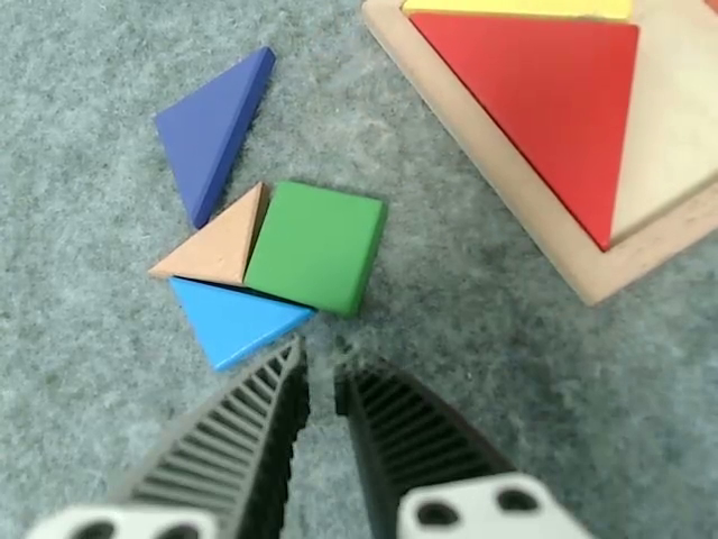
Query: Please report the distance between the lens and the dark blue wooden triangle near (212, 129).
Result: About 16.7cm.
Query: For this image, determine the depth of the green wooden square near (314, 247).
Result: About 15.0cm.
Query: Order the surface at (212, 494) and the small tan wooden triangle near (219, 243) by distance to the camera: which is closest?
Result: The surface at (212, 494).
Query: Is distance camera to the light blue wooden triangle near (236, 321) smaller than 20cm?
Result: Yes.
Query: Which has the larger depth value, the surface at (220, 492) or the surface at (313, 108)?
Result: The surface at (313, 108).
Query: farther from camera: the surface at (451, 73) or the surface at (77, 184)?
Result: The surface at (77, 184).
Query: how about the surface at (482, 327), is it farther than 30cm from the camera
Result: No.
